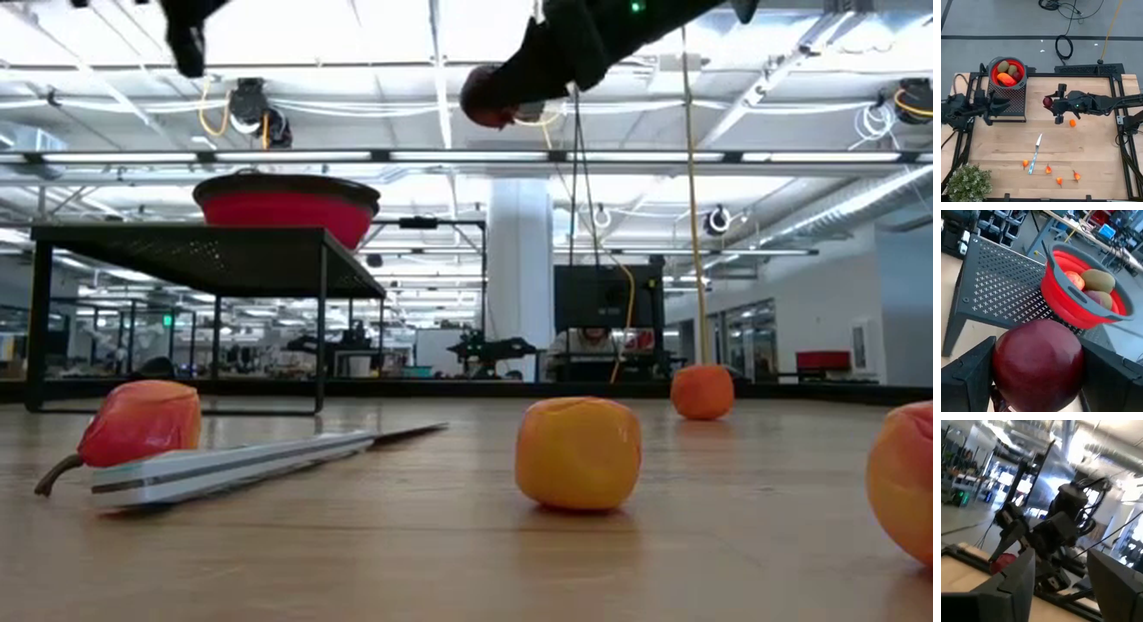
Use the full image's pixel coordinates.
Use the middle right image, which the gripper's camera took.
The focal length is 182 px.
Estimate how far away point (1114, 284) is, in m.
0.37
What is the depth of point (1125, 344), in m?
2.56
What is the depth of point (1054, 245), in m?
0.33
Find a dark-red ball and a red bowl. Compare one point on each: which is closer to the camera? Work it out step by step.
Dark-red ball: at (1038, 358), depth ~ 7.5 cm
Red bowl: at (1082, 302), depth ~ 24.7 cm
Compare the depths: 7.5 < 24.7
Closer: dark-red ball
